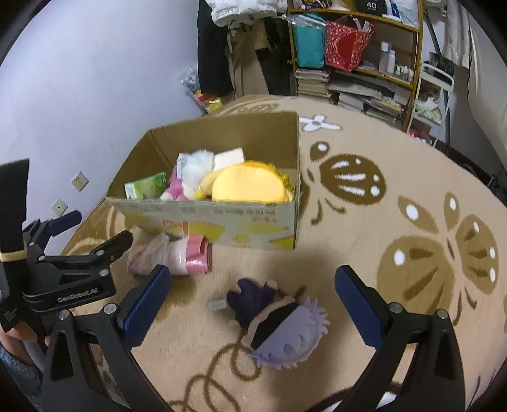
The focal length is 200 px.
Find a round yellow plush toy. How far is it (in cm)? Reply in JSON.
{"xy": [254, 182], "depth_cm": 21.5}
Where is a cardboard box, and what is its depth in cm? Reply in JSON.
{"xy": [268, 138], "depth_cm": 26.5}
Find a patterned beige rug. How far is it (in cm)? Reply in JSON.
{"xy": [414, 223], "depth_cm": 22.3}
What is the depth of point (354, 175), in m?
0.290
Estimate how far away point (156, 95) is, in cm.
91.8
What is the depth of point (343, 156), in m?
0.318
